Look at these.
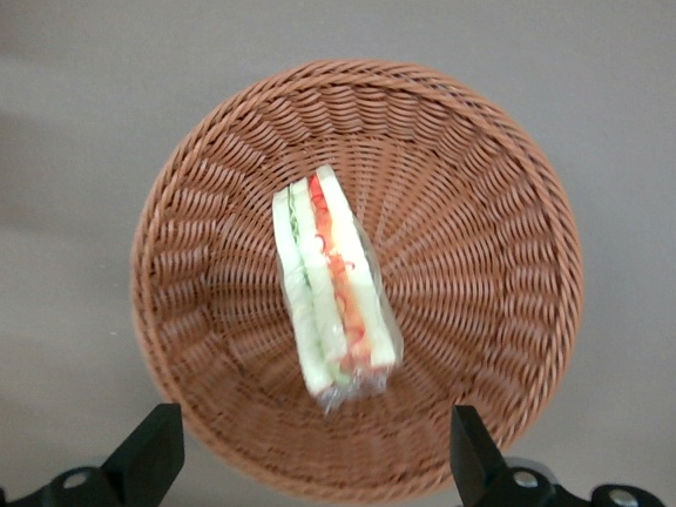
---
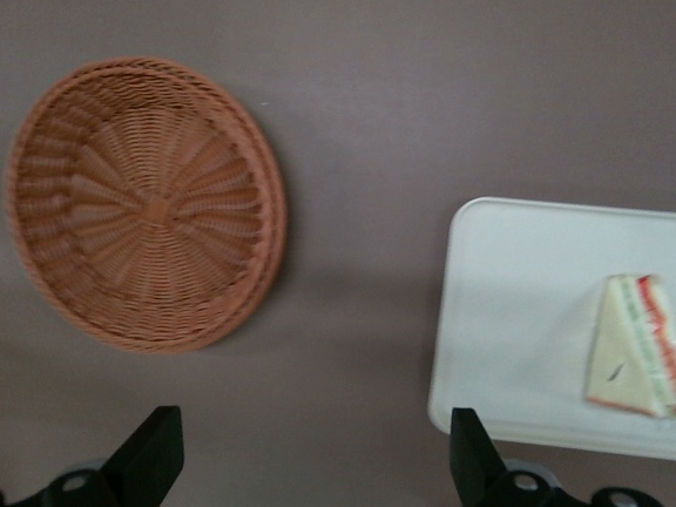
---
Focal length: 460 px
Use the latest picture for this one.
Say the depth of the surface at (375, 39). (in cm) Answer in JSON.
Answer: {"answer_cm": 45.9}
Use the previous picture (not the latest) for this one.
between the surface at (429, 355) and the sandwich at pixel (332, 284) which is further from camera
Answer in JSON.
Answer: {"answer": "surface at (429, 355)"}
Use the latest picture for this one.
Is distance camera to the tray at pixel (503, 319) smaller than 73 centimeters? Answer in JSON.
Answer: {"answer": true}
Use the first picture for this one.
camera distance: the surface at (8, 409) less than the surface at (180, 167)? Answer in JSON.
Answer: {"answer": false}
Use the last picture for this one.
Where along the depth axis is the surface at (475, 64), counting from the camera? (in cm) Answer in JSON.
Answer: {"answer_cm": 45.0}
